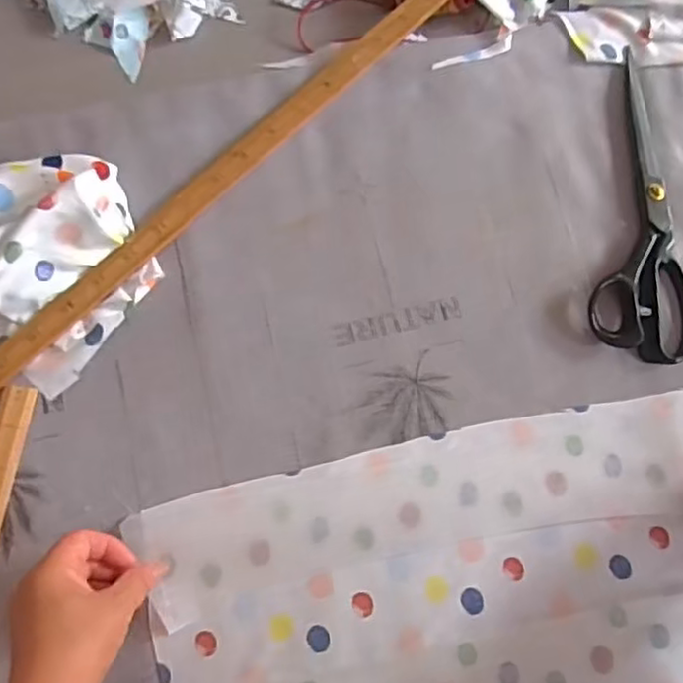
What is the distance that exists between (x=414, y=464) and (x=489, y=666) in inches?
6.48

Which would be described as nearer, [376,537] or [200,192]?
[376,537]

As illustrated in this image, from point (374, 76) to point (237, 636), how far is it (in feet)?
1.627

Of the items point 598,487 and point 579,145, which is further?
point 579,145

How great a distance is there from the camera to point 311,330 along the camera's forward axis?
0.571m

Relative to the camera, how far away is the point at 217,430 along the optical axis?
561 millimetres

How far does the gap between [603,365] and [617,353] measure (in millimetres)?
16

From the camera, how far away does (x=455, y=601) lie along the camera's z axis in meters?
0.504

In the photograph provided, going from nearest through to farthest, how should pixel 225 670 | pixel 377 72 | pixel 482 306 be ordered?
pixel 225 670 → pixel 482 306 → pixel 377 72

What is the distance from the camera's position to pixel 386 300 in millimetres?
572

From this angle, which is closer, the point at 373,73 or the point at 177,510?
the point at 177,510

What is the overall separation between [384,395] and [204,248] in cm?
20.1

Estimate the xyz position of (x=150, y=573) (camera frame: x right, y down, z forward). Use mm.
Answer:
(-138, 172, 502)

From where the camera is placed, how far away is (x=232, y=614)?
1.708 feet

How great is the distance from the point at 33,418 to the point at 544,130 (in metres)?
0.507

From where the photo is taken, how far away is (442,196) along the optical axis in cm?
59.4

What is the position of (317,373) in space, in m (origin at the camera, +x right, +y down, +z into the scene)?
(-0.019, 0.028, 0.562)

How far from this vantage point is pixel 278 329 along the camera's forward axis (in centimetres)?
57.3

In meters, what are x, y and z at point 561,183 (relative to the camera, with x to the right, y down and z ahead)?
(0.200, -0.143, 0.588)

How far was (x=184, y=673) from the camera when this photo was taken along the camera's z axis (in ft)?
1.685

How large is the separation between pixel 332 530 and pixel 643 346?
300 mm

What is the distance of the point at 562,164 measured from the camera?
0.592 meters

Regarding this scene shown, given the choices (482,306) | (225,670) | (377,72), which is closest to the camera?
(225,670)
